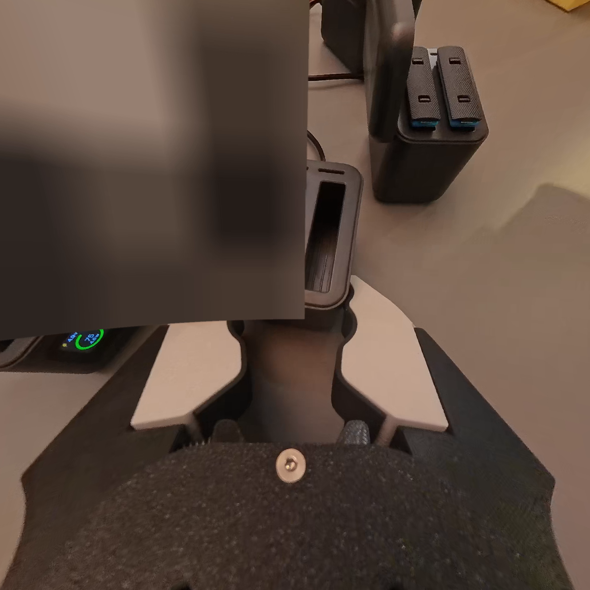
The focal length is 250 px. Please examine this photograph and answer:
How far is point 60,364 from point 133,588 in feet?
0.370

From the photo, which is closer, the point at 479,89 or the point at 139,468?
the point at 139,468

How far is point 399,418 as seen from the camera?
62 millimetres

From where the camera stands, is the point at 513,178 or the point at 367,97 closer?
the point at 367,97

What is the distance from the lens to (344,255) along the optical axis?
0.103 meters

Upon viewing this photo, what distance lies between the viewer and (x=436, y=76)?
138 mm

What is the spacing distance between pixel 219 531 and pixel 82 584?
19 millimetres

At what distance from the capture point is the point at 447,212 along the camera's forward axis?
0.169 metres

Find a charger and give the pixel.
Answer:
[332, 230]

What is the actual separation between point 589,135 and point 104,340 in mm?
357

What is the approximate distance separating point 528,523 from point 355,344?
0.050m

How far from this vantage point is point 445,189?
0.158 m

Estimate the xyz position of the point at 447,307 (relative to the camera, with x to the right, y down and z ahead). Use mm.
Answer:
(91, 7, 148)

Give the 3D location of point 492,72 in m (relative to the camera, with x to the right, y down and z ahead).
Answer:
(0.170, -0.191, 0.213)

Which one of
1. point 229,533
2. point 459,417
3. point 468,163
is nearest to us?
point 229,533

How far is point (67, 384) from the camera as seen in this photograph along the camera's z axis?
0.137 m

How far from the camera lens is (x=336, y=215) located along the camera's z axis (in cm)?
12.9

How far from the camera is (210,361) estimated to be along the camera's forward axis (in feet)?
0.248
